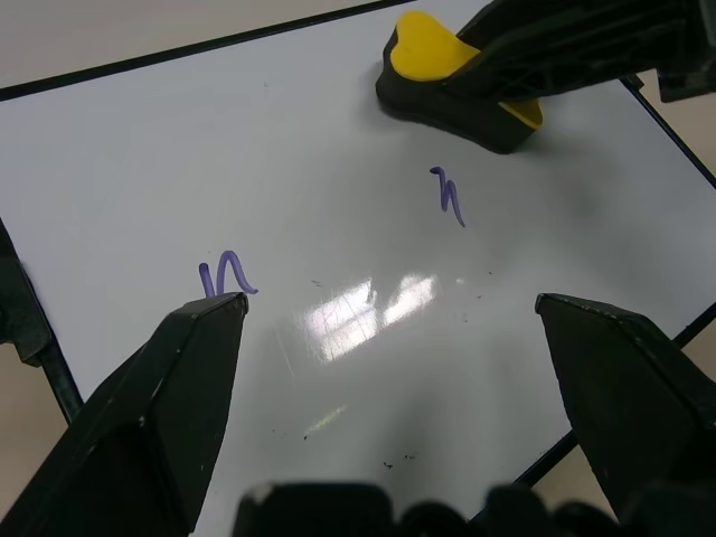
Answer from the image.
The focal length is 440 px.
Query: Which one is farther, camera-wise: the short purple squiggle at <451, 194> or the spot at <246, 210>?
Result: The short purple squiggle at <451, 194> is deeper.
Query: Can you estimate how far the spot at <246, 210> is from the short purple squiggle at <451, 194> (cm)?
Result: My estimate is 8.0 centimeters.
Query: does the spot at <316, 469> sit closer to the lens than the spot at <589, 201> does
Write 1 for yes and 0 for no.
Result: 1
